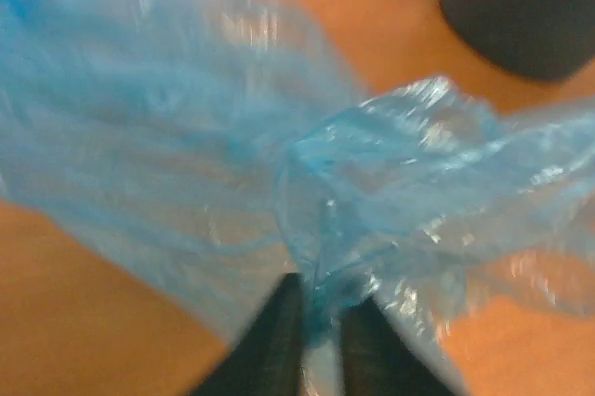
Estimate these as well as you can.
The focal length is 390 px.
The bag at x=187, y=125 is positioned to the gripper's left.
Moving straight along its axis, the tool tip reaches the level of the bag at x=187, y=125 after 18.5cm.
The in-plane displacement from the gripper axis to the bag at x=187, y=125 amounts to 9.4cm to the left and 2.3cm down.
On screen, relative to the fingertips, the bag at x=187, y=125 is higher.
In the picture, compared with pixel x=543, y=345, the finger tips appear higher.
